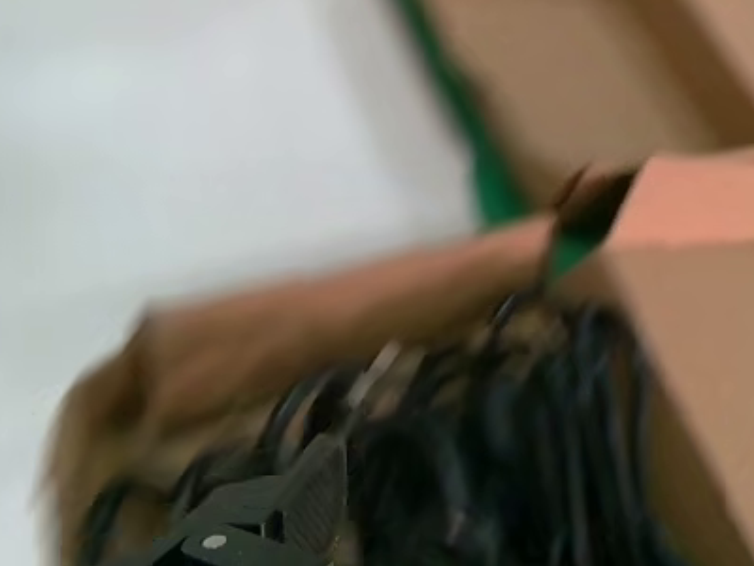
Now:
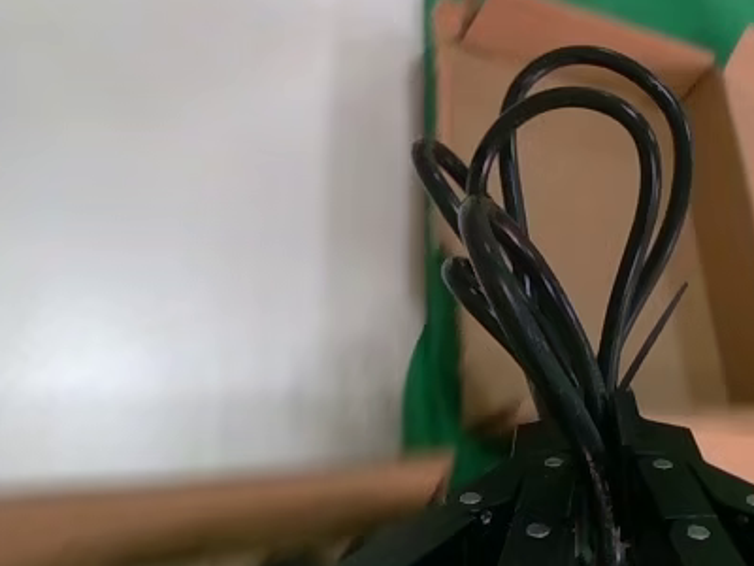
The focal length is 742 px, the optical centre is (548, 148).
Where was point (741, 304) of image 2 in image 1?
[716, 86]
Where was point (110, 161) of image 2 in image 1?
[143, 84]
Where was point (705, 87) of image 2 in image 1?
out of view
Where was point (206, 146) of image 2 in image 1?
[222, 57]
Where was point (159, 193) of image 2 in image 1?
[199, 101]
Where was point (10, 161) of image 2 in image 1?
[53, 100]
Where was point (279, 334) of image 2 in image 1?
[355, 189]
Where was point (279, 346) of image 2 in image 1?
[359, 198]
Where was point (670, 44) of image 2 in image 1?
out of view
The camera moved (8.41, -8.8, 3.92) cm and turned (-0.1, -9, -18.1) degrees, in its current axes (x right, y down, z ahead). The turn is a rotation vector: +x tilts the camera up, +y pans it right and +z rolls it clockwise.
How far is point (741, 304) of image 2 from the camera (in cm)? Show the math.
In image 1: (716, 86)
Lens distortion: small
Without the rotation = (716, 86) rotated by (0.1, 9, 18.1) degrees = (854, 159)
Parallax in y = 159 - 304 = -145 px
Pixels from centre = 159 - 148 = 11 px
Depth = (focal length * move down - pixels from centre * move ahead) / parallax = (742 * (-8.8) - 11 * 3.92) / (-145) = (-6529.6 - 43.12) / (-145) = -6572.72 / (-145) = 45.3 cm
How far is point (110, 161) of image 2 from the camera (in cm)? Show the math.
In image 1: (143, 84)
Lens distortion: small
Without the rotation = (143, 84) rotated by (0.1, 9, 18.1) degrees = (318, -10)
Parallax in x = 318 - 110 = 208 px
Pixels from centre = 318 - 548 = -230 px
Depth = (focal length * move right - pixels from centre * move ahead) / parallax = (742 * 8.41 - (-230) * 3.92) / 208 = (6240.22 - (-901.6)) / 208 = 7141.82 / 208 = 34.3 cm
